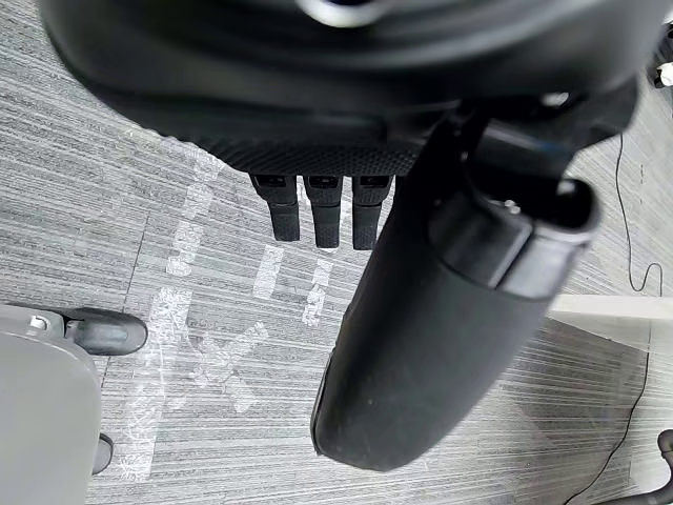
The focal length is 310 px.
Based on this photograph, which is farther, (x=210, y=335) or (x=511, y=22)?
(x=210, y=335)

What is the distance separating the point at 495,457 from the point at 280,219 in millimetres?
1210

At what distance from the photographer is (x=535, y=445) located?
1171mm

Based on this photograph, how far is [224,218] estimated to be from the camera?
61.0 cm

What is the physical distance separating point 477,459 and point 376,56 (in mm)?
1216

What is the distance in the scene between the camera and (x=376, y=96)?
4.6 centimetres

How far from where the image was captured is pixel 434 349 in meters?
0.05

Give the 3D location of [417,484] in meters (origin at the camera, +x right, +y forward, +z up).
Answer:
(0.182, 0.870, -0.594)

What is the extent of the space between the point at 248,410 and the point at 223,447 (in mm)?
76

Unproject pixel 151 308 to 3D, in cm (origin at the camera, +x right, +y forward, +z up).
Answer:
(-34.6, 54.7, -7.0)

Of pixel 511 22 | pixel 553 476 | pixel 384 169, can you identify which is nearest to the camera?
pixel 511 22

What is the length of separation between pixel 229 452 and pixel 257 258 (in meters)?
0.38

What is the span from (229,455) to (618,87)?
74.5cm

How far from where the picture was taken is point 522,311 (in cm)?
4.9

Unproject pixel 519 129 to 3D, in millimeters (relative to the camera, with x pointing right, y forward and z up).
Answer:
(24, 44, 19)

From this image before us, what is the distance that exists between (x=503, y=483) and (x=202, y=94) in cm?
137.9

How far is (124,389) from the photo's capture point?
527mm

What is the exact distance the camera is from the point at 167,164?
0.56 m

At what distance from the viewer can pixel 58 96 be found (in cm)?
47.7

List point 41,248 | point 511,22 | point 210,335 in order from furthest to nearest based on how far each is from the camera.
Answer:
1. point 210,335
2. point 41,248
3. point 511,22

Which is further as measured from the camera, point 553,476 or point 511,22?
point 553,476

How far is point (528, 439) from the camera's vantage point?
3.751 ft

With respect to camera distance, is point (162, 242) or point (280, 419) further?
point (280, 419)
